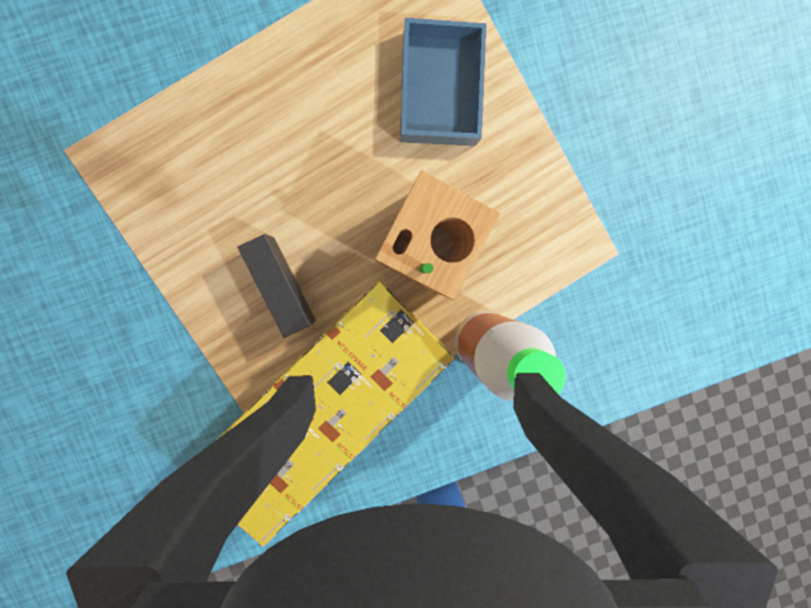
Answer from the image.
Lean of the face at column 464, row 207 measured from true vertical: 90 degrees
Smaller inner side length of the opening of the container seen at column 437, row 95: 6 cm
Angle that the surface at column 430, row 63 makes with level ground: 0 degrees
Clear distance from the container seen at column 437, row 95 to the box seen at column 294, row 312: 13 cm
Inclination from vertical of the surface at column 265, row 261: 90 degrees
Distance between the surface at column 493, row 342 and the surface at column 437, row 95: 21 cm
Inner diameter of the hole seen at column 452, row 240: 3 cm
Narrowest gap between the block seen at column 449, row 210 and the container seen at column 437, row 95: 4 cm
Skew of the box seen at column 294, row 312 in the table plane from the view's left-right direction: 65 degrees
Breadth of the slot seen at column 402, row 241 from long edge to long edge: 1 cm
